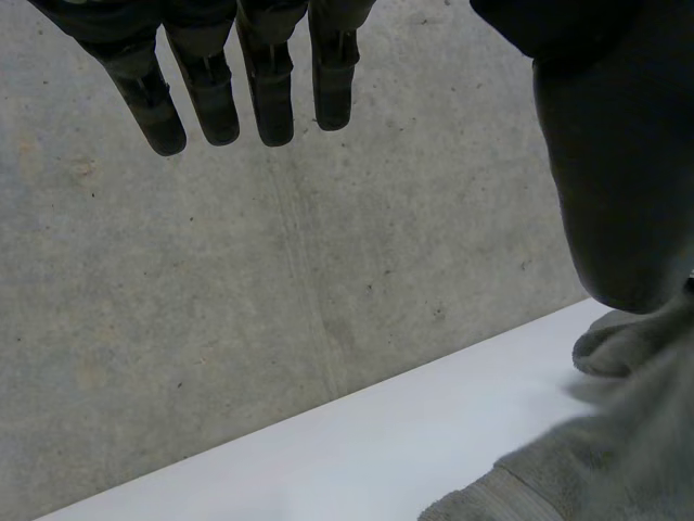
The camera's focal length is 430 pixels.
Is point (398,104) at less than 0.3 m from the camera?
no

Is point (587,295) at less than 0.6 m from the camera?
no

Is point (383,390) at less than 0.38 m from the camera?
no

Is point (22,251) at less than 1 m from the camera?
yes

